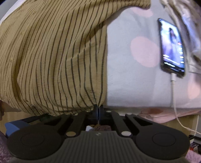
Q: Where along the depth axis is the phone seen at x=172, y=47, counting from the camera, in mm? No need to be exact.
A: 146 millimeters.
Q: When you look at this photo, can you tell me which of the two, the spot at x=103, y=144 or the spot at x=28, y=51, is positioned farther away from the camera that took it?
A: The spot at x=28, y=51.
Q: How far off is the spot at x=95, y=80 from whoever took this picture, in mm? No need to be exact.
A: 155 millimeters.
Q: Need depth of the spot at x=89, y=98 from the camera. I need it in mm. No need to be exact.
A: 152 millimeters.
Q: Give me the range from the camera to the spot at x=30, y=53. I need it in mm. No need to be exact.
A: 171 millimeters.
Q: Range to the spot at x=33, y=60, in mm? No need to be exact.
A: 167 millimeters.
Q: Estimate the distance that separates the spot at x=33, y=60 and the phone seen at x=172, y=47. I need it in mm. No need to be exact.
A: 304 millimeters.
